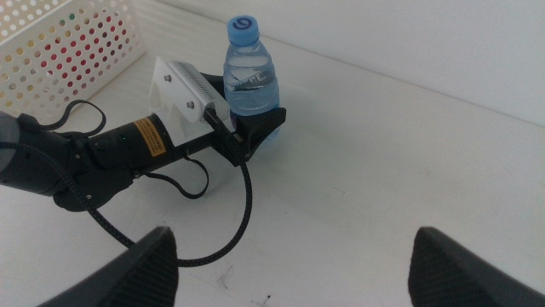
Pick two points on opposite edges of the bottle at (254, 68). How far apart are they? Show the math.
Real size ≈ 5.6 cm
Opposite edges: (223, 75), (273, 64)
Apparent size = sqrt((273 - 223)^2 + (75 - 64)^2) = 51 px
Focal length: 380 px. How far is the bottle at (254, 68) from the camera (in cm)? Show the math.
Distance from the camera = focal length * real size / apparent size = 380 * 5.6 / 51 = 41.7 cm
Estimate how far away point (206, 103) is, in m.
0.348
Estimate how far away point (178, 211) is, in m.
0.450
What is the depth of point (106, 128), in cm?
53.2
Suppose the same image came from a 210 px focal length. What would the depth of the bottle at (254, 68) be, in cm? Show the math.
Distance from the camera = focal length * real size / apparent size = 210 * 5.6 / 51 = 23.1 cm
